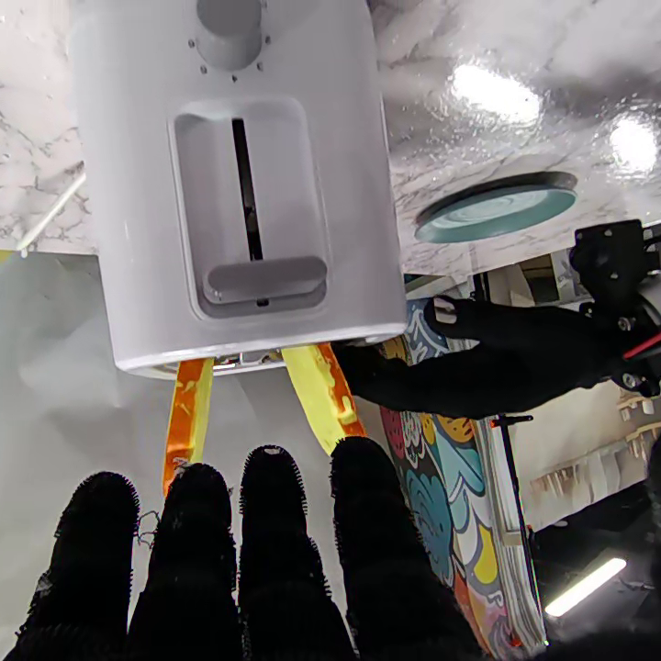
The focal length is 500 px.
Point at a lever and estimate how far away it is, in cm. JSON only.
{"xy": [263, 279], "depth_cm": 18.4}
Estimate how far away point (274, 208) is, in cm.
20.1
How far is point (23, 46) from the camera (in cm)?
24.7
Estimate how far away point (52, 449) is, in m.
0.811
